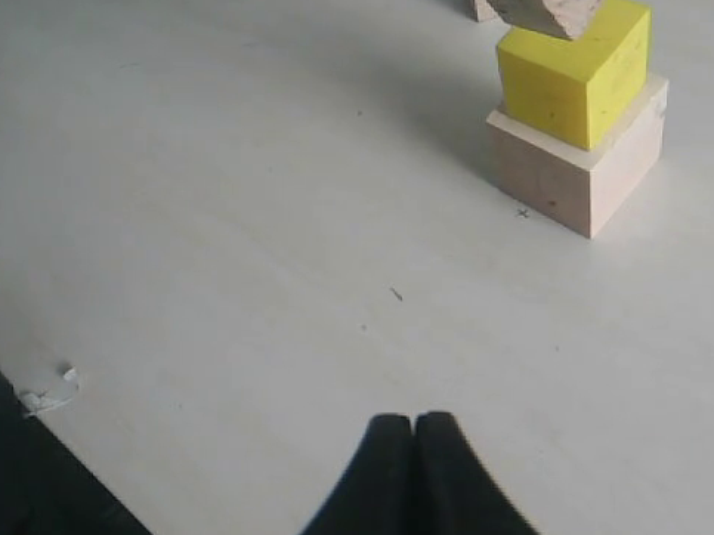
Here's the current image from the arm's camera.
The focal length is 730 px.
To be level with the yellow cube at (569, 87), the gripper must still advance 12 inches.
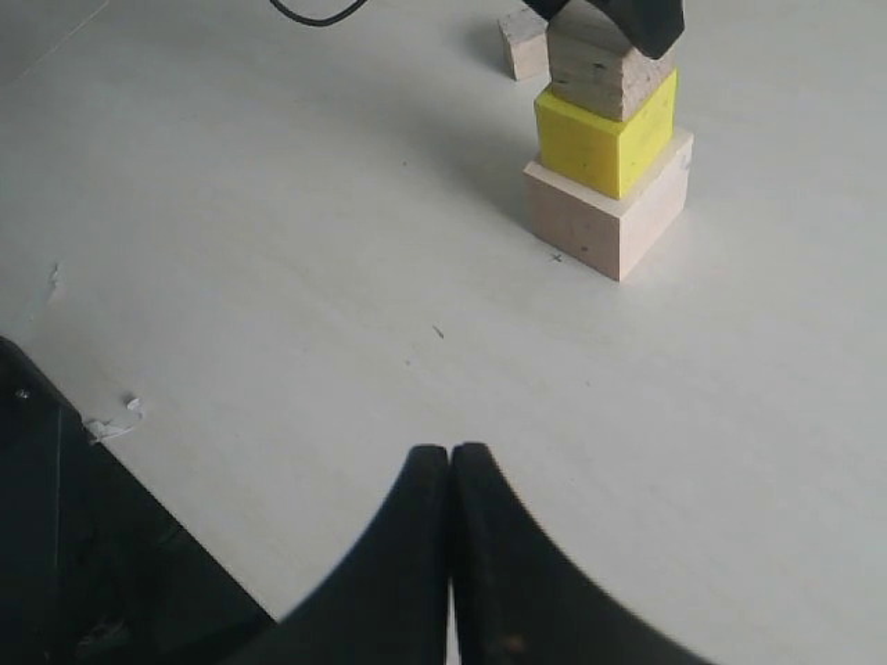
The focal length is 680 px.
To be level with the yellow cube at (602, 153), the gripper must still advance 12 inches.
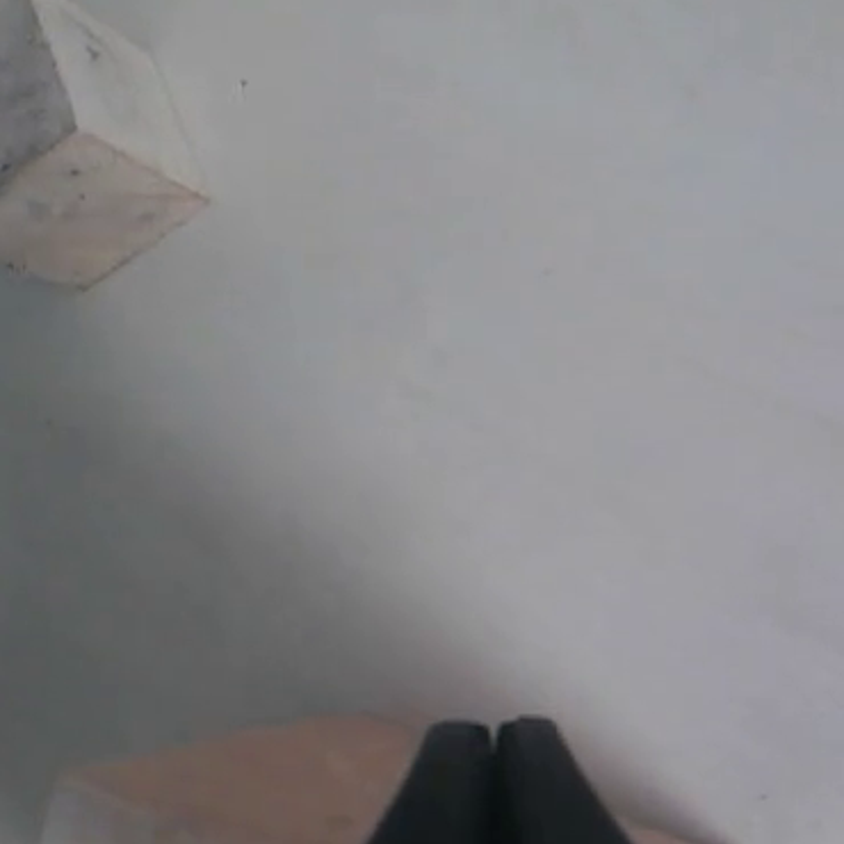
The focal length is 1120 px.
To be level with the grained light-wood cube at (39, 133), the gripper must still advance 5 inches.
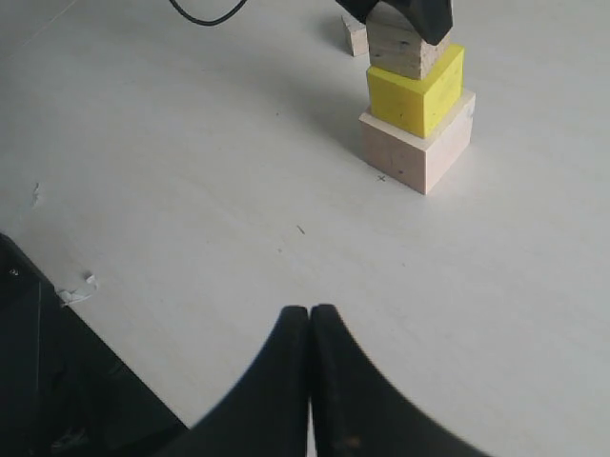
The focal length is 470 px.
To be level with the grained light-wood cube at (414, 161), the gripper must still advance 14 inches.
